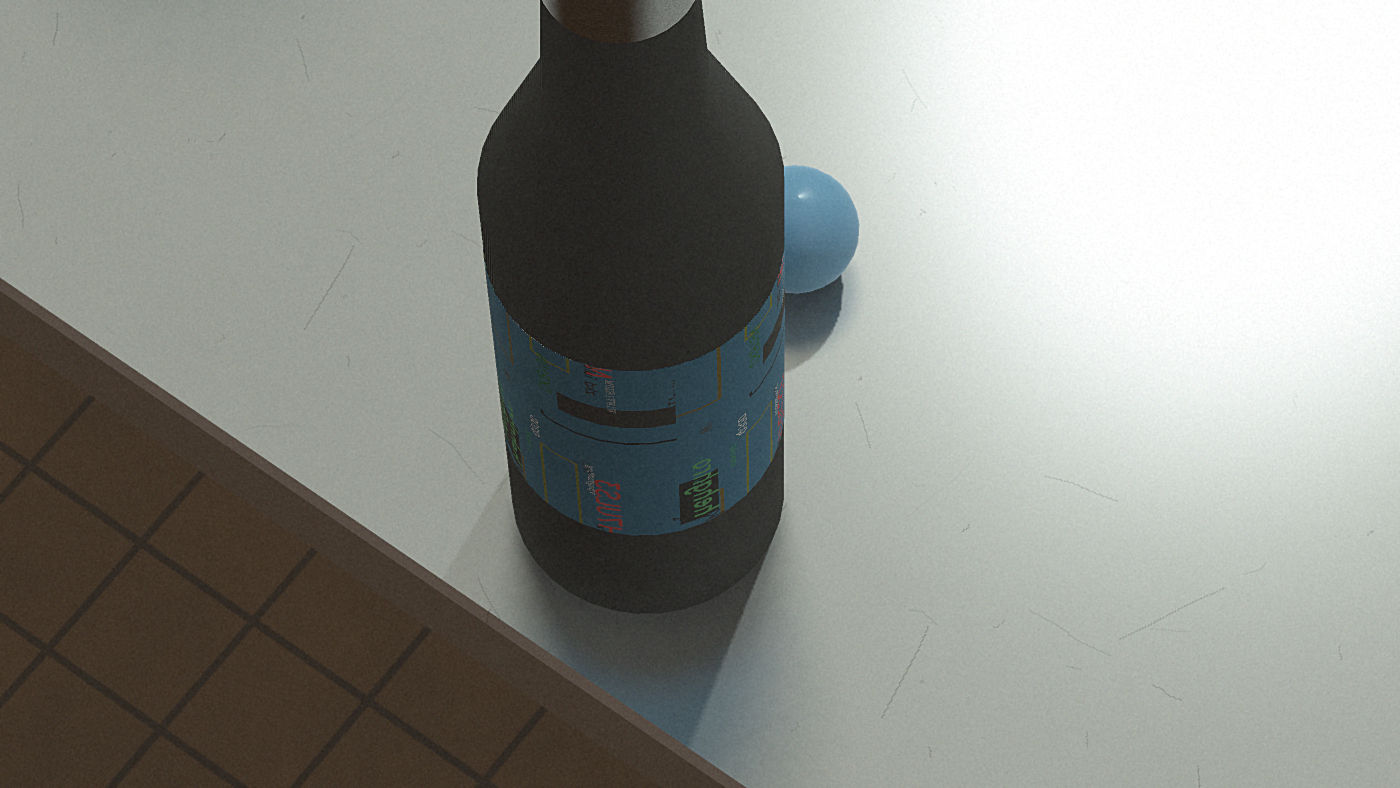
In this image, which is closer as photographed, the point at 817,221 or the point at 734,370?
the point at 734,370

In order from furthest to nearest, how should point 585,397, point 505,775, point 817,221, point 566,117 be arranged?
point 505,775, point 817,221, point 585,397, point 566,117

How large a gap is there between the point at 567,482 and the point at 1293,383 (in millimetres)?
176

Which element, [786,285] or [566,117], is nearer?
[566,117]

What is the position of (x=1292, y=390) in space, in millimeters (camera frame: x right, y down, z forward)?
(131, -1, 1072)

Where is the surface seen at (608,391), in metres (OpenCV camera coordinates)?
(-0.018, 0.000, 0.956)

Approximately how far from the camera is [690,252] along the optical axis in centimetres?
91.9

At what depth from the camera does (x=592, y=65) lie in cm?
87.5

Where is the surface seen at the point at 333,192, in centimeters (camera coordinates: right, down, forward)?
(-8.3, -4.6, 109.9)

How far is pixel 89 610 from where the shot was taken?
1946 millimetres

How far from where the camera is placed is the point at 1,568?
6.416ft

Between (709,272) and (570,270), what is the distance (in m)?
0.027

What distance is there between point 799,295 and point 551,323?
0.508ft

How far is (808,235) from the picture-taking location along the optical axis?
1.062m

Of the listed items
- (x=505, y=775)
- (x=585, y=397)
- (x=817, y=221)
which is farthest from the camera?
(x=505, y=775)

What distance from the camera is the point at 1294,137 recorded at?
3.614ft

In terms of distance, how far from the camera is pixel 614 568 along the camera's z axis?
3.381 feet

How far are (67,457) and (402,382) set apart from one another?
922mm

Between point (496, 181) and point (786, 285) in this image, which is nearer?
point (496, 181)

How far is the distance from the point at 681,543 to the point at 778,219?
0.108 meters

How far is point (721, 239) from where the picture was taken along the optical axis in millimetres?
922

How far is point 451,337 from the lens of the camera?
3.547 ft

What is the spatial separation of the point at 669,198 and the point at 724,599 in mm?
165
